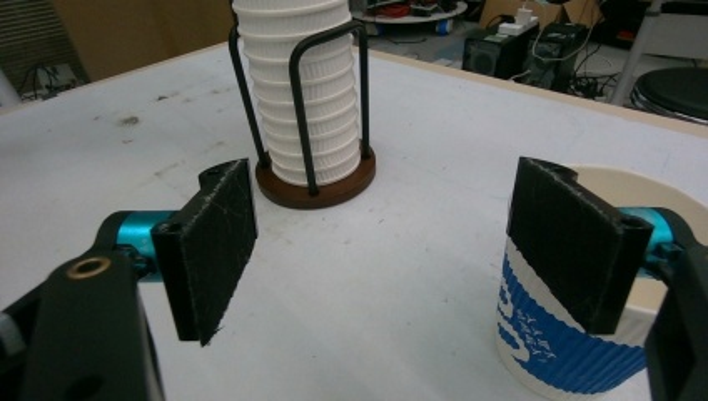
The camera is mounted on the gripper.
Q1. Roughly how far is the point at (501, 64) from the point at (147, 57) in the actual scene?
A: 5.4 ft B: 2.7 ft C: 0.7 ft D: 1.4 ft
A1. A: 5.4 ft

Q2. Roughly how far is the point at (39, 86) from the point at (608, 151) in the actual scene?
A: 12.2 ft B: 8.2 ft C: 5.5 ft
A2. B: 8.2 ft

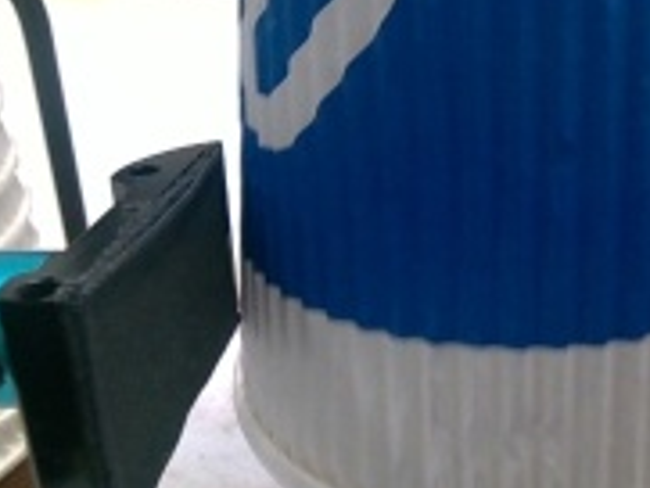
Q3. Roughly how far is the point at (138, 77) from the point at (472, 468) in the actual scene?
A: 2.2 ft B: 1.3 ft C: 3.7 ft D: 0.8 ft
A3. B: 1.3 ft

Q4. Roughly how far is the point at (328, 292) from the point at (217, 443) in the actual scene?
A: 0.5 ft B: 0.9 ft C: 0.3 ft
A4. A: 0.5 ft

